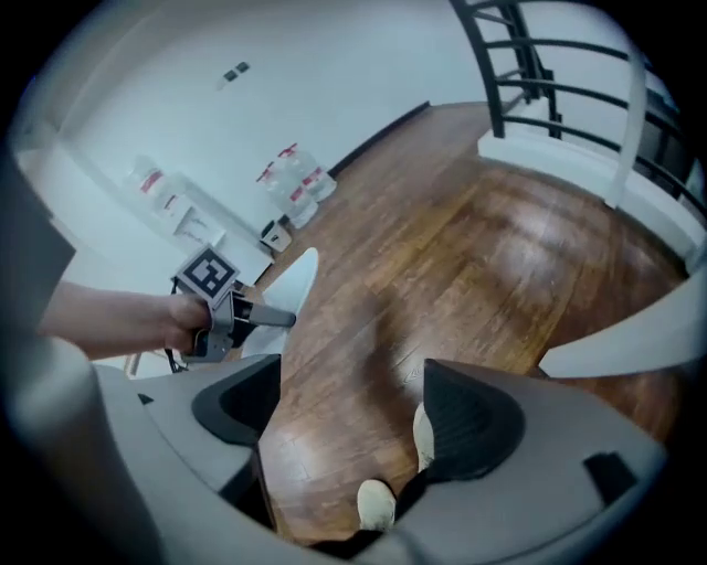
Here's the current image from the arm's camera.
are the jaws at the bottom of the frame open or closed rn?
They're open, with a clear gap between the two black fingertips.
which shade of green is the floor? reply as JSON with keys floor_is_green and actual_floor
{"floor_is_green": false, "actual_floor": "brown wood-look planks"}
Tell me the distance from the viewpoint to the point at (296, 228). Answer in centimetres.
Approx. 142.5 centimeters.
Next: the slipper at pixel (289, 281) or the point at (414, 294), which is closer to the camera?
The slipper at pixel (289, 281).
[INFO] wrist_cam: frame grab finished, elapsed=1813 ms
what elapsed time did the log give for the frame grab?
The log gives an elapsed time of 1813 ms.
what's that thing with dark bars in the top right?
It's a metal railing with dark horizontal bars.
